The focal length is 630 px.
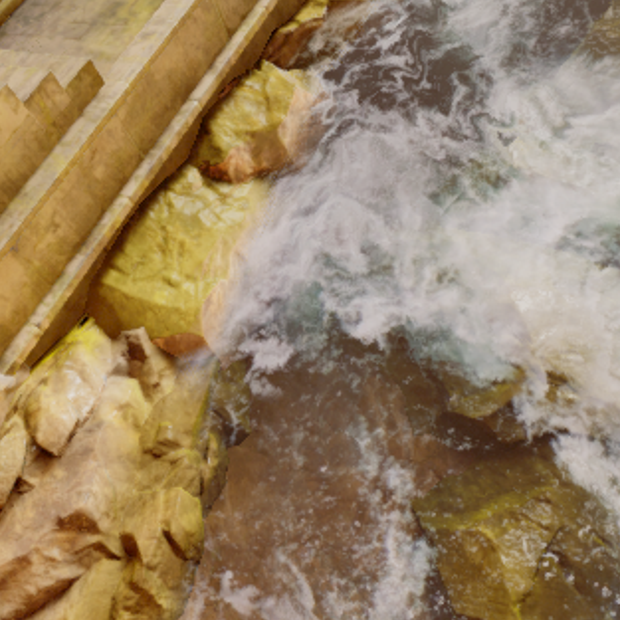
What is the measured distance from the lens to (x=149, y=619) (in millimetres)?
4261

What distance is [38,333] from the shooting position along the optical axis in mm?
4759

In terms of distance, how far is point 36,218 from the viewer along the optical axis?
4565mm

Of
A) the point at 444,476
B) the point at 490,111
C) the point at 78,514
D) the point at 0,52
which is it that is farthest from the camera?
the point at 490,111

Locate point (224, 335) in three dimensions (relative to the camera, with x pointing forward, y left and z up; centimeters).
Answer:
(540, 76, -21)

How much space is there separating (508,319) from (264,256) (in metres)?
2.15

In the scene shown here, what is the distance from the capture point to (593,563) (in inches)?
163

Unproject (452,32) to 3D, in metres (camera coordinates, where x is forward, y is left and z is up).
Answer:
(7.86, -1.70, 3.43)

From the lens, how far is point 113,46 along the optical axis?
17.4ft

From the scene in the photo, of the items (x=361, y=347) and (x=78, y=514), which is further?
(x=361, y=347)

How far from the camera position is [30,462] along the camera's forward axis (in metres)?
4.53

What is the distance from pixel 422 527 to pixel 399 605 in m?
0.50

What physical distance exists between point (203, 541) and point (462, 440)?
1985 millimetres

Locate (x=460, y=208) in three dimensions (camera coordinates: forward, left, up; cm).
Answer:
(597, -133, 94)

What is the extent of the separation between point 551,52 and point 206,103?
3.98 metres

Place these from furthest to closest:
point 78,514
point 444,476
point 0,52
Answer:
point 0,52 → point 444,476 → point 78,514

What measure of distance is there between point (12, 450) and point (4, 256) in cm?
144

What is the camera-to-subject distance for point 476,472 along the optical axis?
15.3 ft

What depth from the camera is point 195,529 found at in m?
4.50

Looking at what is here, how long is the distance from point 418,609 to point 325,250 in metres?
3.21

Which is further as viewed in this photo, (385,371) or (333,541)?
(385,371)

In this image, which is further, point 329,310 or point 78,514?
point 329,310

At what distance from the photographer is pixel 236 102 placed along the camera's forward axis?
20.0 feet
